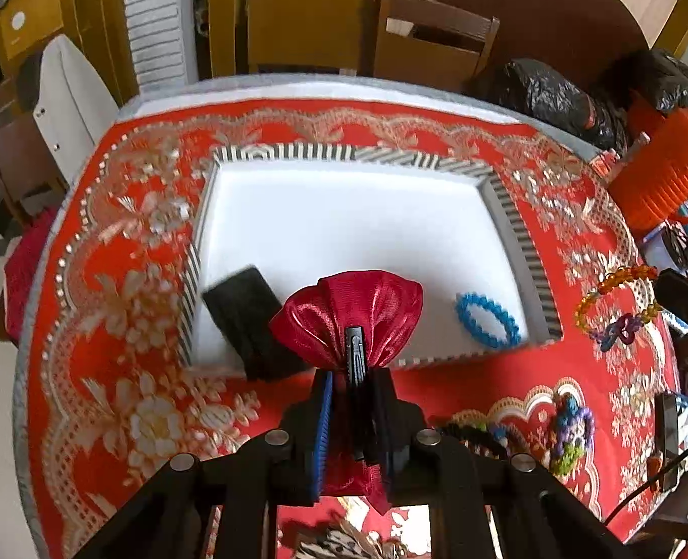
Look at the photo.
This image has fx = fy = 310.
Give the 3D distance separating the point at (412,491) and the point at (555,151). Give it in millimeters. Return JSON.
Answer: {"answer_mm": 610}
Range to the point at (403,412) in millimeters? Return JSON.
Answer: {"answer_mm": 87}
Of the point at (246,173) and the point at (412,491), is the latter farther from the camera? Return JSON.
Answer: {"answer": false}
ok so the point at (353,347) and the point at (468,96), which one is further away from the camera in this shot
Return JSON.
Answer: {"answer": "point at (468,96)"}
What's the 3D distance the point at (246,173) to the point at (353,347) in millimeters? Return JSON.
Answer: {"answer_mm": 274}
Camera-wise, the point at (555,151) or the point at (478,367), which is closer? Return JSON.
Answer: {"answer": "point at (478,367)"}
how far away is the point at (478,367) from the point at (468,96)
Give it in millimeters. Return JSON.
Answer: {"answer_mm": 946}
